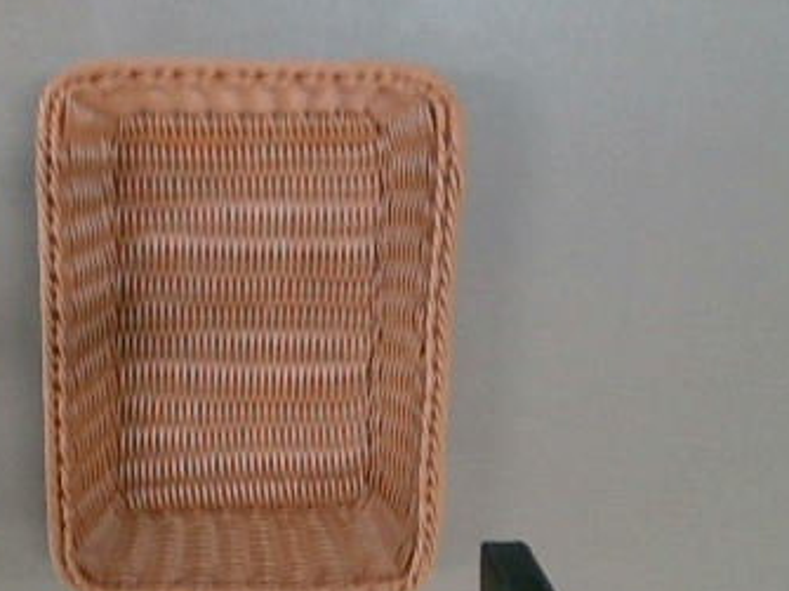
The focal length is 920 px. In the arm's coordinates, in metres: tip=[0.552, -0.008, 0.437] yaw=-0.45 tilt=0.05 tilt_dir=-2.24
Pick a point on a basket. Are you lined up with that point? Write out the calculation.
Basket: at (250, 215)
Going straight down, the gripper lands at: (257, 213)
Offset right in the image: about -0.004 m
Offset up in the image: about -0.002 m
Image right, in the arm's axes = (cos(yaw), sin(yaw)) = (cos(-0.45), sin(-0.45)) = (0.900, -0.435)
Image up, in the arm's axes = (-sin(yaw), cos(yaw)) = (0.435, 0.900)
Move = offset right * image right + offset up * image up = -0.004 * (0.900, -0.435) + (-0.002) * (0.435, 0.900) = (-0.004, 0.000) m
Goal = tip + move = (0.552, -0.008) + (-0.004, 0.000) = (0.548, -0.008) m
Distance to move = sqrt((-0.004)^2 + 0.000^2) = 0.004 m
Lined up (within 0.02 m)? 0.004 < 0.02, so yes
